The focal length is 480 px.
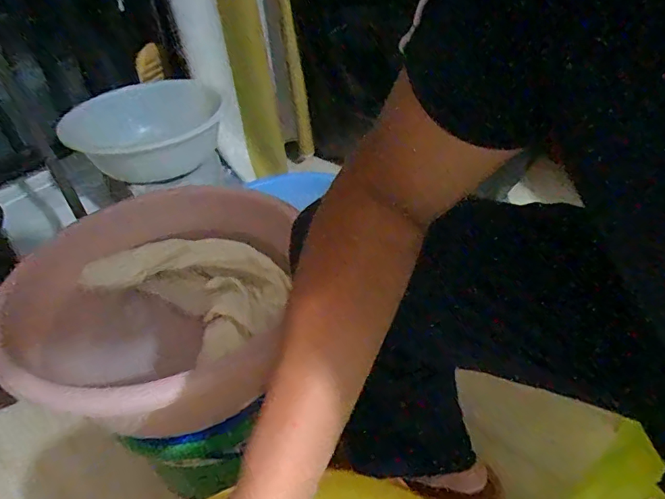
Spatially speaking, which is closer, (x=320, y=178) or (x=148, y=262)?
(x=148, y=262)

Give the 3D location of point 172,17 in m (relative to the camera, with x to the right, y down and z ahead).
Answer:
(-0.355, -0.514, 1.069)

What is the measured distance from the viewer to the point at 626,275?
0.38 m

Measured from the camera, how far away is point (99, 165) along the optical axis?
91.2cm

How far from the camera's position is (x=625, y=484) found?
49.7 centimetres

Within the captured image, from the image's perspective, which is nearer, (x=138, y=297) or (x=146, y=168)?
(x=138, y=297)

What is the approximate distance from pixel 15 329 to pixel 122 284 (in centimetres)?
12.9

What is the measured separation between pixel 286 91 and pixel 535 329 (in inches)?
39.05

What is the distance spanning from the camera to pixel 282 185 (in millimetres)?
1065

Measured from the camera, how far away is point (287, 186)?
42.15 inches

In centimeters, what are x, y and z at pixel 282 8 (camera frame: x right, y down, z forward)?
(-11.5, -54.9, 110.1)

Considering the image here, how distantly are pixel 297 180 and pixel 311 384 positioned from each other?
0.84m

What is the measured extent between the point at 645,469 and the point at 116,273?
2.137ft

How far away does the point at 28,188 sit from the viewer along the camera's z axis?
1.22 metres

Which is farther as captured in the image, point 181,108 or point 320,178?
point 181,108

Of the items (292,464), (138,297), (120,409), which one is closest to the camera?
(292,464)

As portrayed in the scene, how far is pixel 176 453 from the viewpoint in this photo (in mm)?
576

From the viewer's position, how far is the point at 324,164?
1.47m

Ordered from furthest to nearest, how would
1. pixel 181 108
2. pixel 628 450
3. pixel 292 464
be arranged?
pixel 181 108 → pixel 628 450 → pixel 292 464

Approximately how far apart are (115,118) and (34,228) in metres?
0.42

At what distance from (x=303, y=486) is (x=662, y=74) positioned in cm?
35.2

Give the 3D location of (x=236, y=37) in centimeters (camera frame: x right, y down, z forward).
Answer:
(-21.9, -48.4, 110.4)

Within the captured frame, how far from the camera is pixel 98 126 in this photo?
1.05 metres
